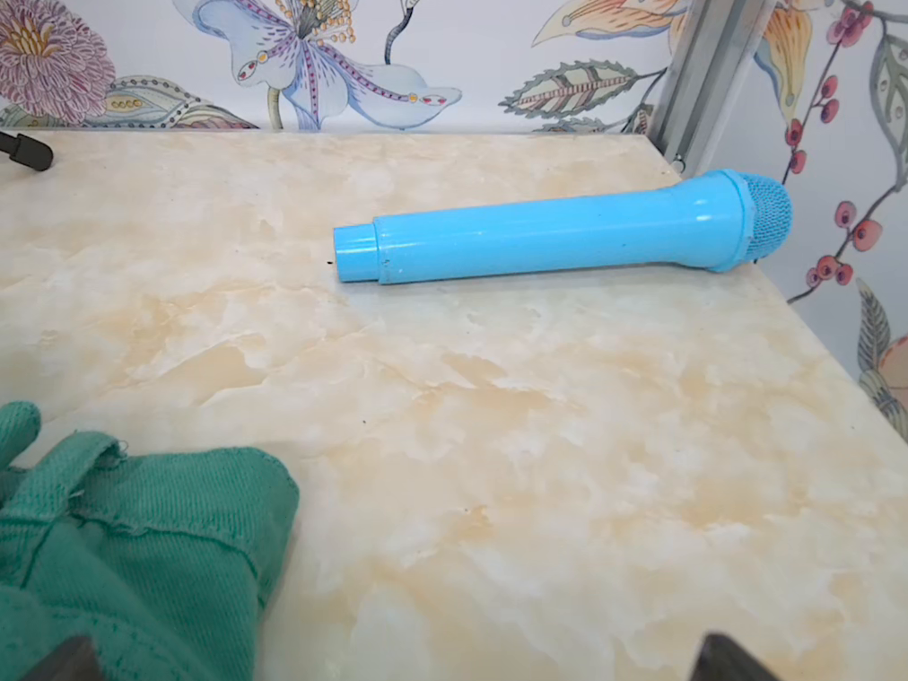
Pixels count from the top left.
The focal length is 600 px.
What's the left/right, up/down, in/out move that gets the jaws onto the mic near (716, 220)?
Right: 0.156 m; up: 0.003 m; forward: 0.229 m
